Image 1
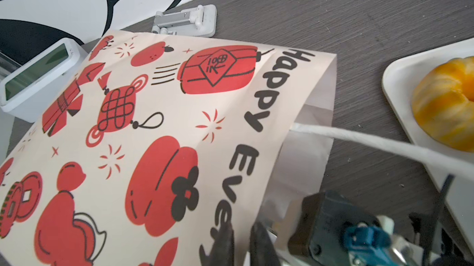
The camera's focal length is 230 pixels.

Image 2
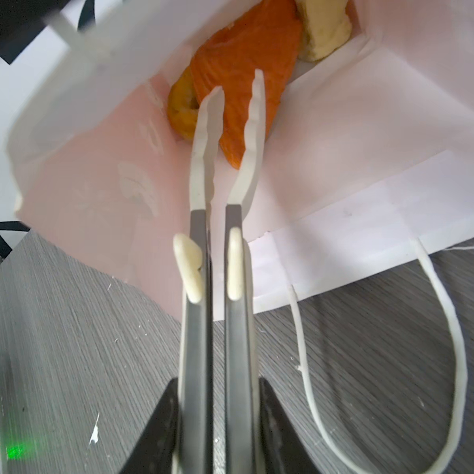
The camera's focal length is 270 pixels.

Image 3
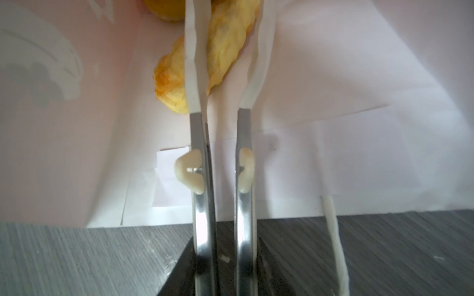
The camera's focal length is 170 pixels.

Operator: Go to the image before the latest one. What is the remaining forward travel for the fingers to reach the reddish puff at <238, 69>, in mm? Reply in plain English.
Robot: 181 mm forward.
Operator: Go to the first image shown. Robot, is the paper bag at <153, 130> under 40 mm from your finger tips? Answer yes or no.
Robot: no
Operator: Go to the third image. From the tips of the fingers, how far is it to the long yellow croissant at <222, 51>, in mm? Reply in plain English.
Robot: About 116 mm straight-line.
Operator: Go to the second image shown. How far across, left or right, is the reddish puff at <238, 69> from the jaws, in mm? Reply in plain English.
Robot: My estimate is 18 mm to the right.
